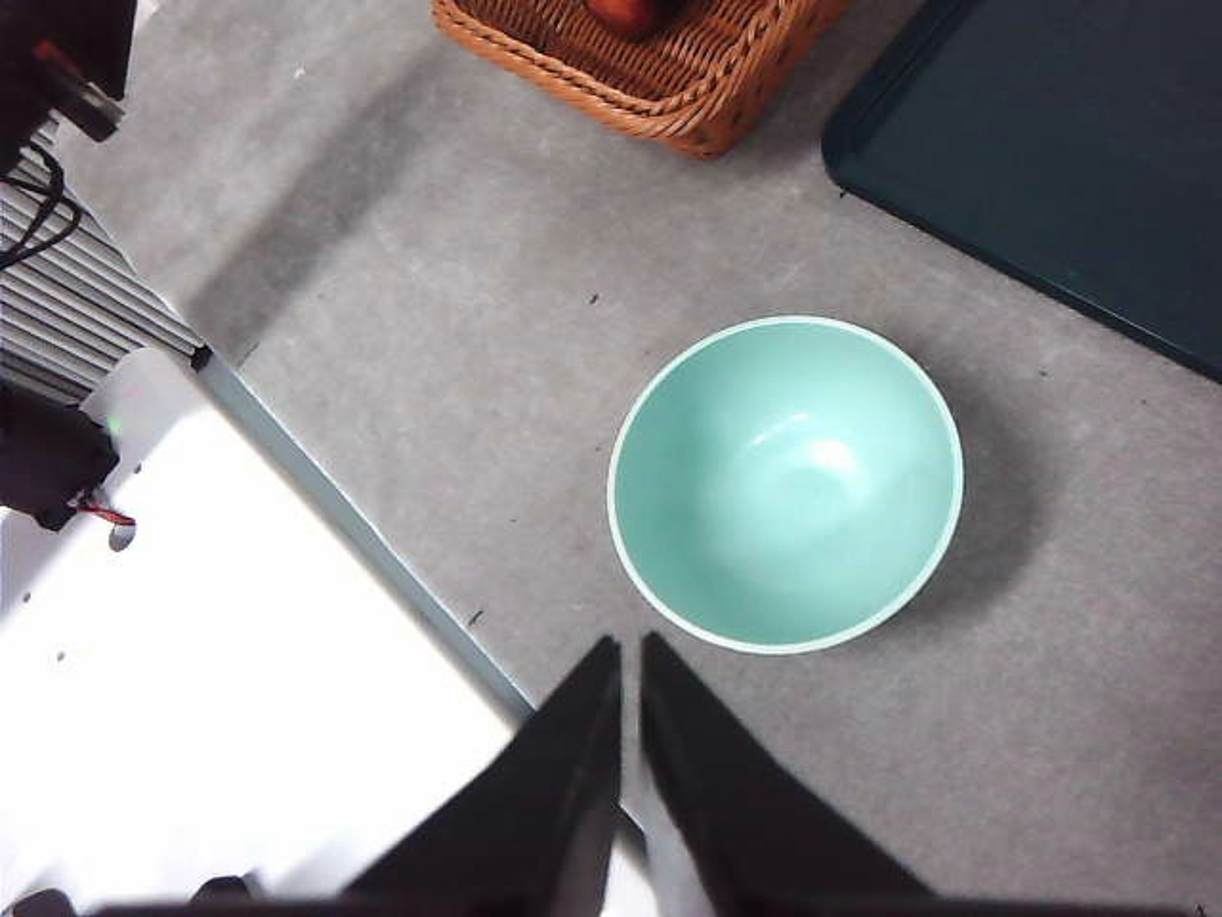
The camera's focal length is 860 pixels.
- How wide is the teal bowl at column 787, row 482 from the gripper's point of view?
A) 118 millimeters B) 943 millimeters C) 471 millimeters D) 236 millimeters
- A
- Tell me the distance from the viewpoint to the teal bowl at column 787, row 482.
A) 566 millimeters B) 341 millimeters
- B
